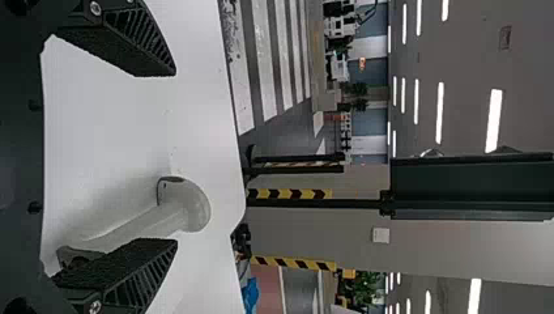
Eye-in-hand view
depth from camera for pixel column 305, row 79
Measure in metres. Round it.
Approximately 5.7 metres.
How far away from the viewer does pixel column 499, row 13 sit (metres)? Round it.
Approximately 3.4 metres.
Find the depth of pixel column 251, row 81. Measure in metres. Round it.
Approximately 2.8 metres.
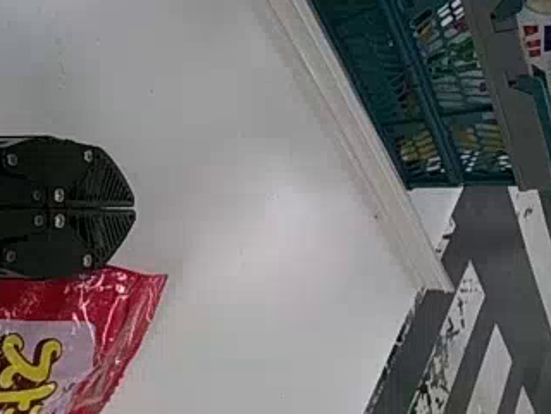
depth from camera for pixel column 207, row 233
Measure in metres. Round it.
Approximately 0.3 metres.
How far away from the viewer does pixel column 42, row 28 sit (metres)? Round it.
Approximately 0.2 metres.
Find the depth of pixel column 486, row 244. Measure in metres. Round it.
Approximately 2.7 metres.
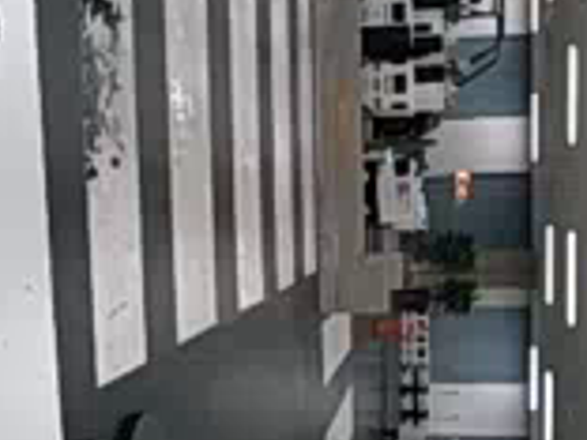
depth from camera for pixel column 13, row 201
Measure in metres. Round it.
Approximately 0.5 metres.
How far away from the viewer does pixel column 190, row 133 sit (metres)? Round it.
Approximately 3.4 metres.
Find the depth of pixel column 193, row 9. Measure in metres. Round it.
Approximately 3.5 metres.
